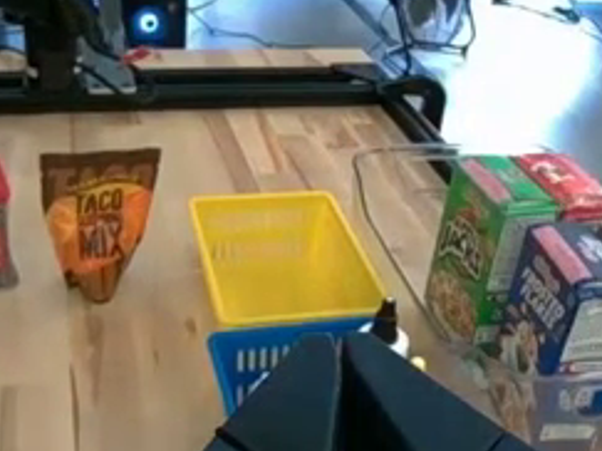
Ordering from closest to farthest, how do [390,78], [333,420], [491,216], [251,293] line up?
[333,420] < [491,216] < [251,293] < [390,78]

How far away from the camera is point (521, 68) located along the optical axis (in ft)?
11.493

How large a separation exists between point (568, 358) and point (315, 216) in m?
0.245

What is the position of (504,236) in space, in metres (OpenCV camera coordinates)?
(0.124, 0.007, 0.499)

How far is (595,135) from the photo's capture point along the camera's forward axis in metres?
2.957

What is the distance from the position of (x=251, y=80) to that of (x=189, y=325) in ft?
1.418

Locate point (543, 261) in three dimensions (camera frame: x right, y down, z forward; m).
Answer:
(0.136, 0.020, 0.459)

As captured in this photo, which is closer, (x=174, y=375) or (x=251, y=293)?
(x=174, y=375)

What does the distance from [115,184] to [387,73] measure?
0.504m

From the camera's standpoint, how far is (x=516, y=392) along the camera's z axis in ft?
1.520

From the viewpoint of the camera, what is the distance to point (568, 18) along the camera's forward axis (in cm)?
403.2

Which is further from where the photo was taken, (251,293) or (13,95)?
(13,95)

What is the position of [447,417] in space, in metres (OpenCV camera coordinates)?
(0.014, 0.019, 0.080)

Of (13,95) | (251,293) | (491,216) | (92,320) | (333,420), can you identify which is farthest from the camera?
(13,95)

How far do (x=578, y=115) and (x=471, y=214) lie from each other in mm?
2765

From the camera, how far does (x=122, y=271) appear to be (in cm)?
58.6

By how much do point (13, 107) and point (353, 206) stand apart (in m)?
0.368

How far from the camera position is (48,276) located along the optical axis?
599mm

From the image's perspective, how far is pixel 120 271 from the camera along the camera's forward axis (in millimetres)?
582

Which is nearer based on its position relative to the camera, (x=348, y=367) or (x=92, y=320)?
(x=348, y=367)

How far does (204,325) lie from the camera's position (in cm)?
56.9

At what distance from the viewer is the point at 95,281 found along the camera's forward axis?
0.572 metres

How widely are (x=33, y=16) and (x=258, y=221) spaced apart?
34.6 cm
